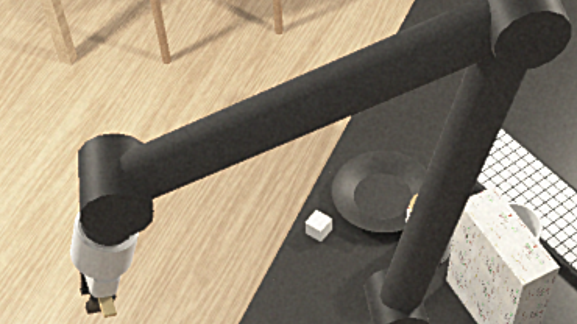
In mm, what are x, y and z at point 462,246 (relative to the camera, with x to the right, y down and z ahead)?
(260, 127, 1469)

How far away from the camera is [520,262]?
1349mm

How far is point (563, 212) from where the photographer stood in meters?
1.636

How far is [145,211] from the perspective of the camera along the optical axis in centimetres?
102.0

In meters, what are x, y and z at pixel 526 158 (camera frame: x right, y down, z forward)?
(0.415, -0.007, 1.714)

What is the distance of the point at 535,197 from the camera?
1663mm

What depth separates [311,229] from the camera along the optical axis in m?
1.633

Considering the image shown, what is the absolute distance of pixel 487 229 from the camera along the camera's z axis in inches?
54.60

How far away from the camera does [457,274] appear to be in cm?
152.8

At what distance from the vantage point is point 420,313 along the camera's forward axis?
4.248 ft

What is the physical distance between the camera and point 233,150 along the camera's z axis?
0.992 metres

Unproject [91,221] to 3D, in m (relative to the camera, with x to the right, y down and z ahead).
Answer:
(-0.200, 0.062, 1.020)
